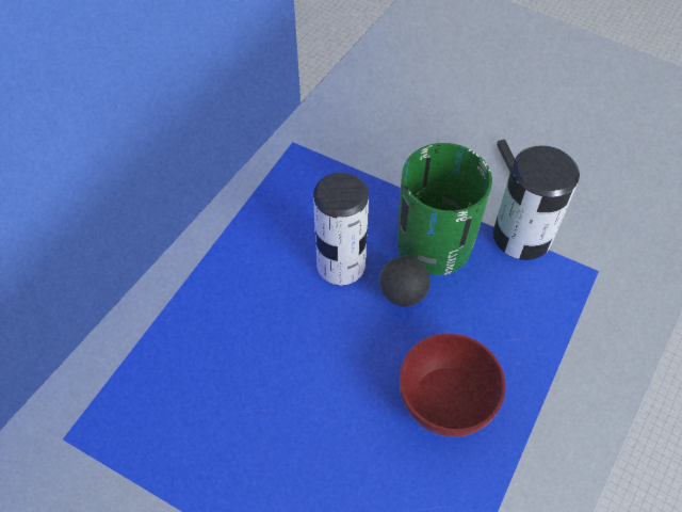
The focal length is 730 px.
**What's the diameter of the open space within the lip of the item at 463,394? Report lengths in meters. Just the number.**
0.09

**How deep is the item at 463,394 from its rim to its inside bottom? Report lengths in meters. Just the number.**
0.04

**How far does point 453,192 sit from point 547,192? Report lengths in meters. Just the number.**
0.12

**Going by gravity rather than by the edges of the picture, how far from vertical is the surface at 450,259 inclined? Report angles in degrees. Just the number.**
2

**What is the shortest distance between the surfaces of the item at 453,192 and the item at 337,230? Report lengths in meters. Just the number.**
0.04

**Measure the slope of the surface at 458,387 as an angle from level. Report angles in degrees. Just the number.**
0

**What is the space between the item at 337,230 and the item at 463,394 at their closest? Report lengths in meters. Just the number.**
0.11

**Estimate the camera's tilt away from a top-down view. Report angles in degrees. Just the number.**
33

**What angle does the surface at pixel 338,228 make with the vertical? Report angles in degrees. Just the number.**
0

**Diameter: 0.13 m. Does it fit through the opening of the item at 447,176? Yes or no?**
no

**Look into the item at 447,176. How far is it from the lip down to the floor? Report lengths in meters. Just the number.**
0.11

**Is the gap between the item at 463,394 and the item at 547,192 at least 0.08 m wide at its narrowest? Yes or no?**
yes

